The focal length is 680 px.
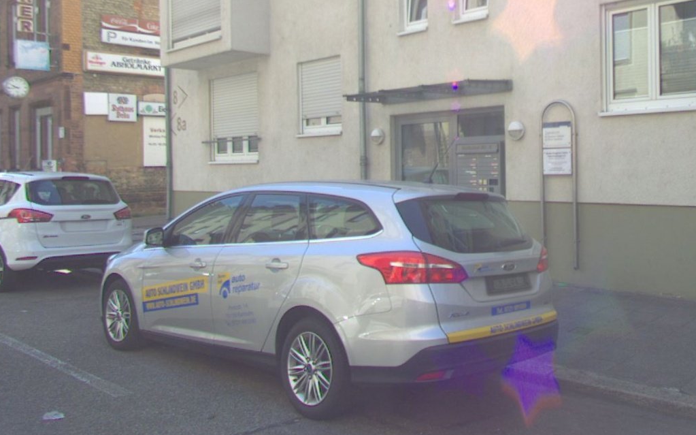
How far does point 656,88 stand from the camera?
22.8 ft

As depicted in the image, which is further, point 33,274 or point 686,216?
point 33,274

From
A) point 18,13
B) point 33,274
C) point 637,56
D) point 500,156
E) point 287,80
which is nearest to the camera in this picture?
point 637,56

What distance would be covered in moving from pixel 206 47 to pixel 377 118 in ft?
13.7

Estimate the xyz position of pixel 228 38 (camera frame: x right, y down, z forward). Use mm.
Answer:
(-2048, -3074, 12199)

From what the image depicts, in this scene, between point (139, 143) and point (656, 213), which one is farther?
point (139, 143)

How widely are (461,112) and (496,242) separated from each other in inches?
206

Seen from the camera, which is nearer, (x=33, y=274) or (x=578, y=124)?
(x=578, y=124)

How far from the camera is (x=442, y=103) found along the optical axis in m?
9.37

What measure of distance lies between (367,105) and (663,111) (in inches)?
193

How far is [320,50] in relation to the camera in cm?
1145

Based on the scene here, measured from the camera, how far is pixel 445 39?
30.2ft

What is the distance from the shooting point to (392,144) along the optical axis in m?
10.3

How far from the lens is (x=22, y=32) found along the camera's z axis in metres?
20.7

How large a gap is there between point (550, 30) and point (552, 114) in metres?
0.99

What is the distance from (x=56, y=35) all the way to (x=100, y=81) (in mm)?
1738

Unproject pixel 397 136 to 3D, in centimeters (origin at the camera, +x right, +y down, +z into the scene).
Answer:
(77, -119, 1028)

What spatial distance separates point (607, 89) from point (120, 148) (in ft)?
58.2

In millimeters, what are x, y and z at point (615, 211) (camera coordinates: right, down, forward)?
(3045, -58, 7404)

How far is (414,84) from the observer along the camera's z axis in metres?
9.75

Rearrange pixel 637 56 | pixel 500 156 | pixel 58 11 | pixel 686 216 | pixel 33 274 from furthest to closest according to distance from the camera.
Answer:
1. pixel 58 11
2. pixel 33 274
3. pixel 500 156
4. pixel 637 56
5. pixel 686 216

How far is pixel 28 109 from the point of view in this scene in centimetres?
2085

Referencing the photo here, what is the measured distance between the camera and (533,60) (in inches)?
319
